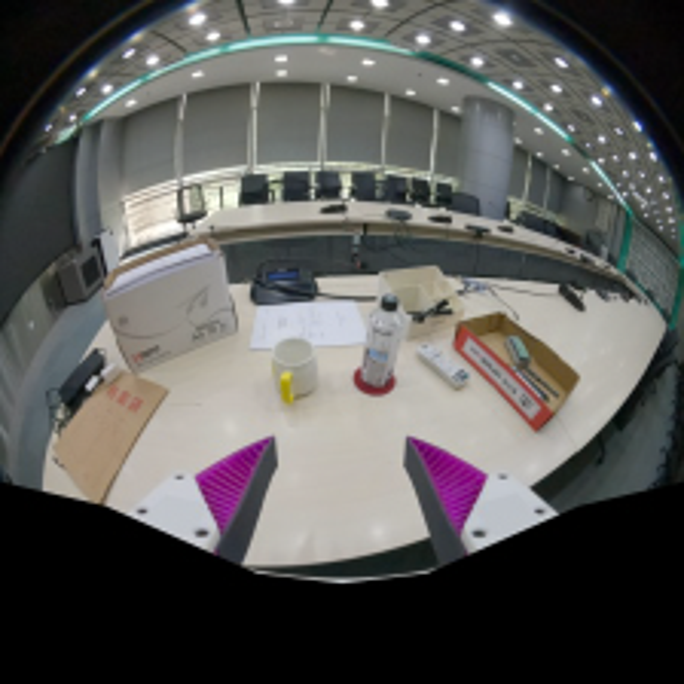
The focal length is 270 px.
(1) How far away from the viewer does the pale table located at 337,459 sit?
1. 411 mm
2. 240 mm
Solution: 1. 411 mm
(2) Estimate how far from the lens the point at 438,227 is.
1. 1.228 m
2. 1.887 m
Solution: 2. 1.887 m
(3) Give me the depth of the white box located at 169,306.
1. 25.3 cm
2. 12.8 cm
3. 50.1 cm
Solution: 3. 50.1 cm
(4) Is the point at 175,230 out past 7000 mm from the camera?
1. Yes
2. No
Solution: 2. No
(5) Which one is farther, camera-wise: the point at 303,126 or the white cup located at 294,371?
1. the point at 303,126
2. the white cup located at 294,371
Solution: 1. the point at 303,126
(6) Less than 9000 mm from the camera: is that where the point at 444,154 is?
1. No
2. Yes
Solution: 2. Yes
